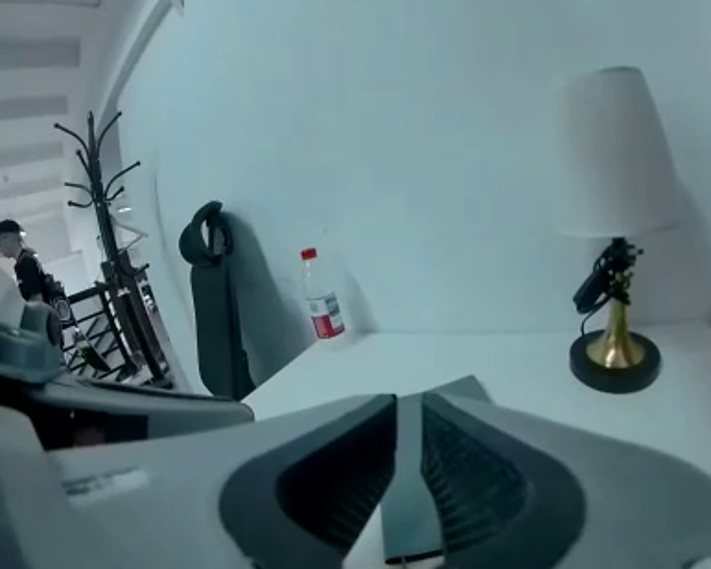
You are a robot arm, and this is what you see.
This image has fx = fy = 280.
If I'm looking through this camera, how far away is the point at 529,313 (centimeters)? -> Roughly 44.2cm.
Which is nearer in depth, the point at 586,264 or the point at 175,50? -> The point at 586,264.
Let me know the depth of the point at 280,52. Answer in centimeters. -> Roughly 56.0cm.
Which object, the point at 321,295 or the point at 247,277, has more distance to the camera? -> The point at 247,277.
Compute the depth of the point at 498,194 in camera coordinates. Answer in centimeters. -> Roughly 40.7cm.
